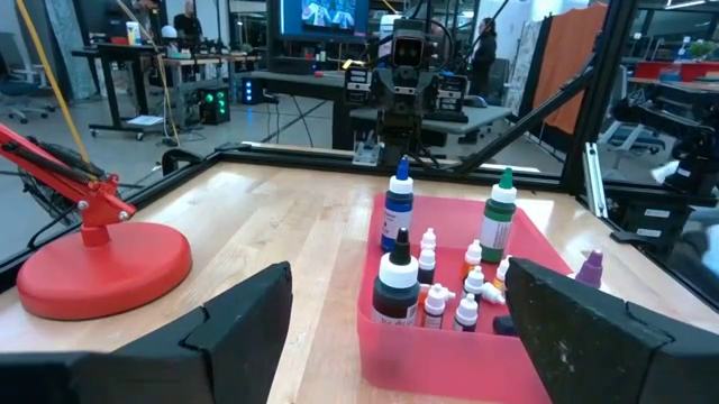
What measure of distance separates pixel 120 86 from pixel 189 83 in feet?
2.697

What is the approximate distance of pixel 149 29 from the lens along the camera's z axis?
3.155m

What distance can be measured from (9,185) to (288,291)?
2.926 meters

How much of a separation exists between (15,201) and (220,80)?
2029mm

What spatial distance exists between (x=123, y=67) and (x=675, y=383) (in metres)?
4.290

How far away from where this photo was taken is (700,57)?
10.264ft

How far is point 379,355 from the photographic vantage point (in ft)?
0.859

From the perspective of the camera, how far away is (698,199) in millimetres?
653

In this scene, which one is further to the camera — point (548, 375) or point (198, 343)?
point (548, 375)

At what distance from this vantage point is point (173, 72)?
3.197 m

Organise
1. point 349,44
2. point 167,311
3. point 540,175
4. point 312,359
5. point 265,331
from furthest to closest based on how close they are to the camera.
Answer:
point 349,44
point 540,175
point 167,311
point 312,359
point 265,331

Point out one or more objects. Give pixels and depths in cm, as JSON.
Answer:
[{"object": "bottles", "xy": [436, 290], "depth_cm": 32.3}]

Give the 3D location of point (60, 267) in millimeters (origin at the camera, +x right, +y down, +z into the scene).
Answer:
(-285, 58, 339)

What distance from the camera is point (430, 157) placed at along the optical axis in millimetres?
794

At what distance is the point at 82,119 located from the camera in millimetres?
3340

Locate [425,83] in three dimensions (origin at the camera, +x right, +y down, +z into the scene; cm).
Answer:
(9.3, -18.1, 53.7)

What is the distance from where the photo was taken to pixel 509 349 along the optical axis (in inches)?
9.65
